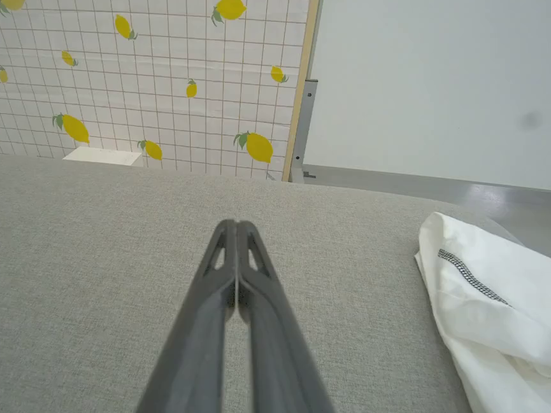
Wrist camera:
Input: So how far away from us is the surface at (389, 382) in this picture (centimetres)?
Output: Depth: 23.4 cm.
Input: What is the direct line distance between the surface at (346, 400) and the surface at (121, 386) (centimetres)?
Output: roughly 14.8 cm
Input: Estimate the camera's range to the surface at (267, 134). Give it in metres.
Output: It's roughly 0.923 m from the lens.
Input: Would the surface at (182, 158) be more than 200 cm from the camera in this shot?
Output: no
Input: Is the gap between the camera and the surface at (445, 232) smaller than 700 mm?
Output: yes
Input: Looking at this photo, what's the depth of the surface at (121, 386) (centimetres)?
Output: 19.5 cm.
